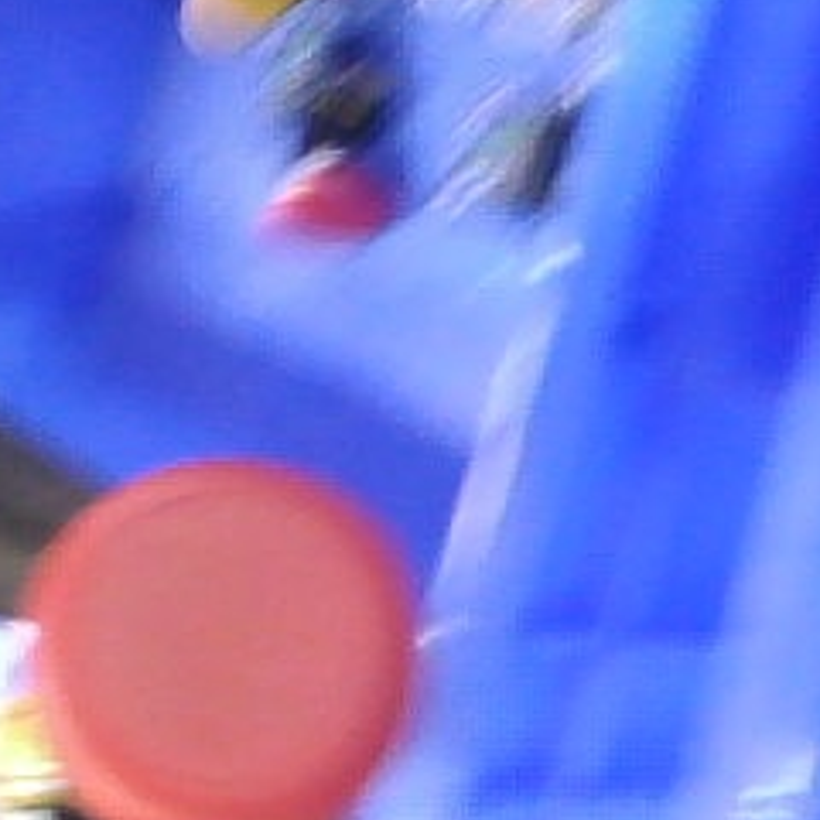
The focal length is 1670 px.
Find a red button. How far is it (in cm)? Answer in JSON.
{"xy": [216, 609], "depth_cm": 14.6}
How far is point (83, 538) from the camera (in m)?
0.149
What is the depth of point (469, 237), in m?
0.481
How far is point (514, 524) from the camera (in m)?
0.236
